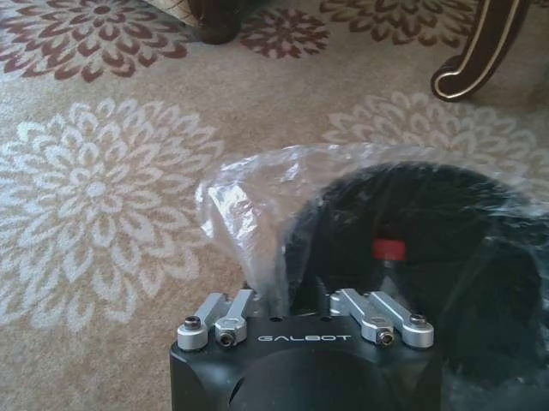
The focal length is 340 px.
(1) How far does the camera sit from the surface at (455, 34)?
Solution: Roughly 82.7 cm.
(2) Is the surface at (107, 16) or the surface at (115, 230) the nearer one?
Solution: The surface at (115, 230).
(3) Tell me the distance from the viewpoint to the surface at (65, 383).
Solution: Roughly 39.7 cm.
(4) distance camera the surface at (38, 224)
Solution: Roughly 50.8 cm.
